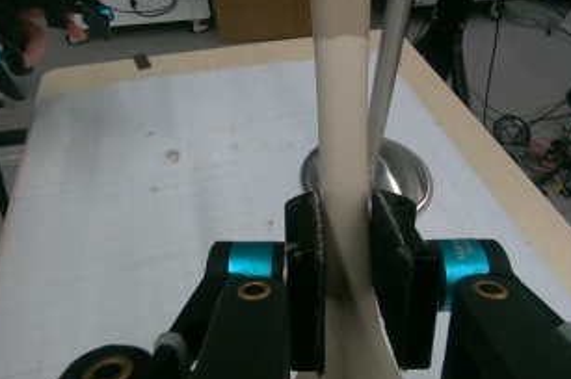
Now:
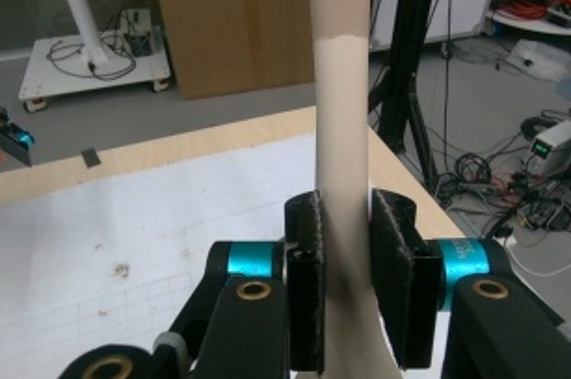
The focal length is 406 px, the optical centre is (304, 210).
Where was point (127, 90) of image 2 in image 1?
[166, 29]
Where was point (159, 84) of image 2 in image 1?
[198, 25]
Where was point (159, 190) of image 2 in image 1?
[208, 91]
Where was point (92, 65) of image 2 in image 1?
[133, 1]
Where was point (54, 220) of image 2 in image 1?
[109, 109]
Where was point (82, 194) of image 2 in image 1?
[135, 89]
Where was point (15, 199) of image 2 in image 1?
[71, 91]
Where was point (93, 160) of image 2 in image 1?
[144, 64]
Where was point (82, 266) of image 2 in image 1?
[136, 149]
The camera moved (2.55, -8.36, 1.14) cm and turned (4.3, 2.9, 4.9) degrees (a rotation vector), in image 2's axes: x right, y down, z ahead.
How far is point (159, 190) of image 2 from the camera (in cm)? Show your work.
Same point in image 1: (208, 91)
Lens distortion: small
With the camera's turn undone = (208, 91) rotated by (-4.3, -2.9, -4.9) degrees = (179, 131)
Disparity in y = 131 - 190 = -59 px
Pixels from centre = 131 - 210 = -79 px
Depth = (focal length * move down - pixels from centre * move ahead) / disparity = (406 * (-8.36) - (-79) * 1.14) / (-59) = (-3394.16 - (-90.06)) / (-59) = -3304.1 / (-59) = 56.0 cm
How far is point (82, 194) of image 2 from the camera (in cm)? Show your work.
Same point in image 1: (135, 89)
Lens distortion: small
With the camera's turn undone = (135, 89) rotated by (-4.3, -2.9, -4.9) degrees = (105, 135)
Disparity in y = 135 - 194 = -59 px
Pixels from centre = 135 - 210 = -75 px
Depth = (focal length * move down - pixels from centre * move ahead) / disparity = (406 * (-8.36) - (-75) * 1.14) / (-59) = (-3394.16 - (-85.5)) / (-59) = -3308.66 / (-59) = 56.1 cm
